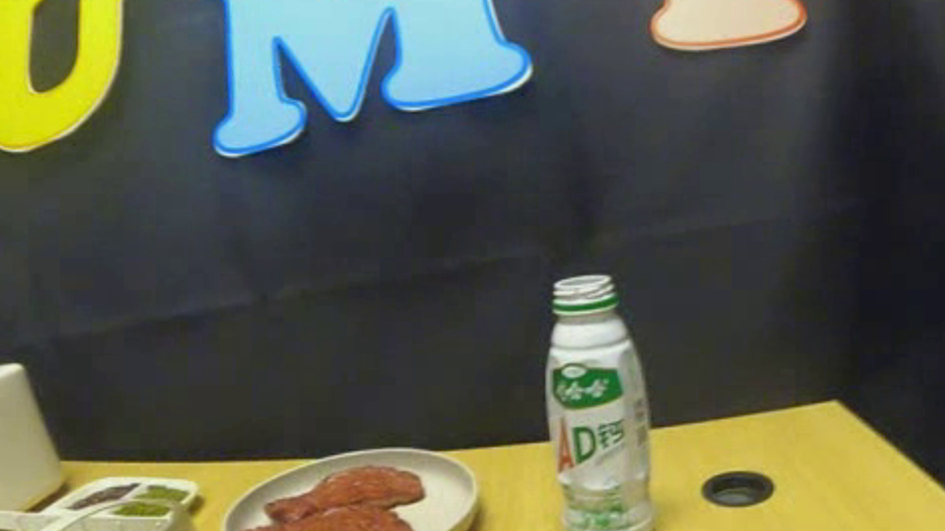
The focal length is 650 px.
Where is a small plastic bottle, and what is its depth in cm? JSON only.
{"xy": [596, 372], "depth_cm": 37.1}
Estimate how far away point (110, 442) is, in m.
0.707
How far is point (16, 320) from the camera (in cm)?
68.6
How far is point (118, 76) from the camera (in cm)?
63.1
